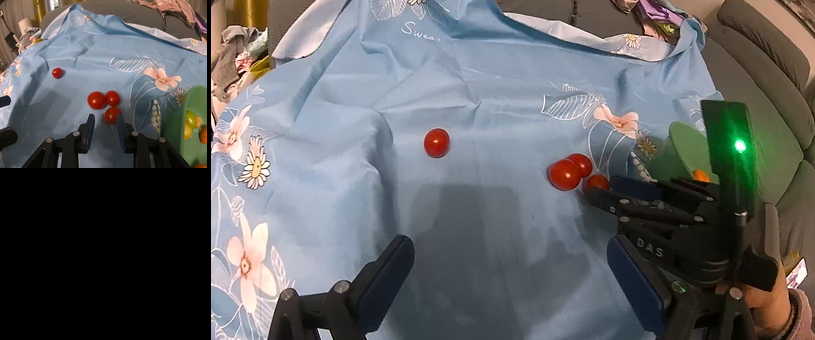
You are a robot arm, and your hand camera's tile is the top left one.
1. depth of the lone tomato @ (x=57, y=72)
Give it in millimetres.
205
2. the depth at the blue flowered cloth @ (x=92, y=53)? Give it in millimetres.
249
3. dist the lone tomato @ (x=57, y=72) to the blue flowered cloth @ (x=92, y=53)? Give it in millimetres.
109
4. Estimate the camera's range to the spot at pixel (x=97, y=44). Give it in millimetres.
317
5. Tell me: the spot at pixel (x=168, y=72) or the spot at pixel (x=55, y=101), which is nearer the camera?
spot at pixel (x=55, y=101)
6. Which is the far one, the spot at pixel (x=95, y=45) or the spot at pixel (x=144, y=152)?
spot at pixel (x=95, y=45)
7. 320 millimeters — is the spot at pixel (x=80, y=111) closer than that to the camera? Write 1 for yes and 0 for no.
1
8. Tell me the distance from the viewpoint to the spot at pixel (x=111, y=116). Give it in millimetres.
130
